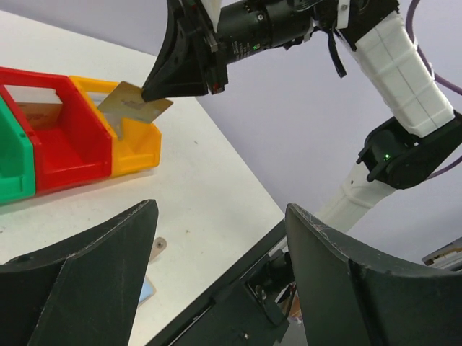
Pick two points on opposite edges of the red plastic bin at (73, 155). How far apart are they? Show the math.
Actual size ≈ 18.6 cm
Edge pixels: (39, 72), (81, 184)
Apparent size = √((81 − 39)² + (184 − 72)²) = 120 px
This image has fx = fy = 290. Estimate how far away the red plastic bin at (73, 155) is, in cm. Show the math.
Depth = focal length × actual size ÷ apparent size = 290 × 18.6 ÷ 120 = 45.0 cm
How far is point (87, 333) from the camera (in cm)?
8.2
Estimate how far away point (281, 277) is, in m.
0.604
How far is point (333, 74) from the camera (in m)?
0.824
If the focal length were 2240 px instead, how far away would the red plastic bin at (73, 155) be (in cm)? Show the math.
Depth = focal length × actual size ÷ apparent size = 2240 × 18.6 ÷ 120 = 347.2 cm
